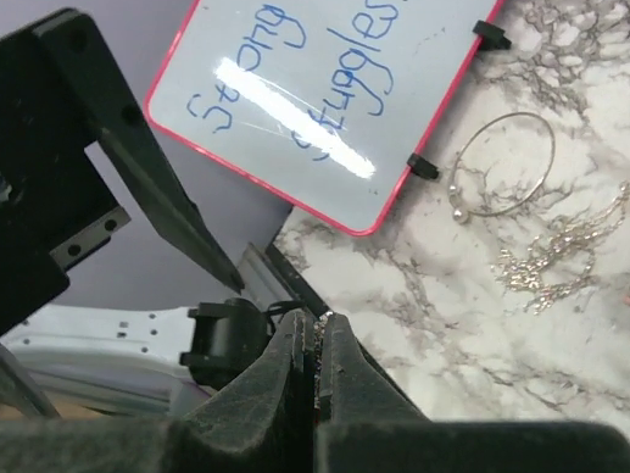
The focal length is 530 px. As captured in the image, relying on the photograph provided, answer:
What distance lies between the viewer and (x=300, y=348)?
0.369ft

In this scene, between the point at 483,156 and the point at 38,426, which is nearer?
the point at 38,426

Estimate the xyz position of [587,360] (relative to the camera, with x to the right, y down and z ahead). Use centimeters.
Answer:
(19.2, 8.7, 35.7)

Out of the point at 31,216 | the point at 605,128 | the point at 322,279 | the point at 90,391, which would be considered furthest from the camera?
the point at 90,391

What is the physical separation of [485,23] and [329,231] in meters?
0.296

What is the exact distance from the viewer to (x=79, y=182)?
239mm

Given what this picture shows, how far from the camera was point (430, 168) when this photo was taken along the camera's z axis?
548 mm

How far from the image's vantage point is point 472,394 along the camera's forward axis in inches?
16.54

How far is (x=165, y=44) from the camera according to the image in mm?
693

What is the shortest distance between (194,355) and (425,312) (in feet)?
0.730

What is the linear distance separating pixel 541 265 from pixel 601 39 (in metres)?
0.211

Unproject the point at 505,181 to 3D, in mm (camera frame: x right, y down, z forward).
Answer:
(175, -51, 481)

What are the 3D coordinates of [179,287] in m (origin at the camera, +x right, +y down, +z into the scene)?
(-0.207, 0.078, 0.821)

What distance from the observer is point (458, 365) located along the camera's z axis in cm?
44.1

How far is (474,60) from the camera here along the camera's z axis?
581 mm

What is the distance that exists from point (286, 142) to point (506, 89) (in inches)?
9.13

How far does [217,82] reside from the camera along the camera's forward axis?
0.590 m

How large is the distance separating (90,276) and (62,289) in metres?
0.560

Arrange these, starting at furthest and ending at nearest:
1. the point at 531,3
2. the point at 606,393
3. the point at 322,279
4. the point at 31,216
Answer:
1. the point at 322,279
2. the point at 531,3
3. the point at 606,393
4. the point at 31,216

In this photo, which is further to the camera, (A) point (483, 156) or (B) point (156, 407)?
(B) point (156, 407)

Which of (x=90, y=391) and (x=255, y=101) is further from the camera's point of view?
(x=90, y=391)

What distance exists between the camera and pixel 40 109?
0.216 meters

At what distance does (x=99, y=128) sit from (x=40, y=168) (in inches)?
1.23
